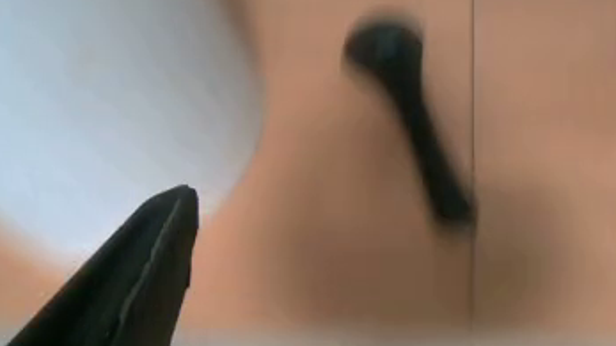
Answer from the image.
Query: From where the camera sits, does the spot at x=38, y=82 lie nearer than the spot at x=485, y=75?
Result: Yes
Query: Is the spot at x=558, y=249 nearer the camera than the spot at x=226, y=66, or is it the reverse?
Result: spot at x=558, y=249
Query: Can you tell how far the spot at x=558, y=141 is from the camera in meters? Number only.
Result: 0.284
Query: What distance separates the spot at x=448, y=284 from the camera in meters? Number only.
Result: 0.252
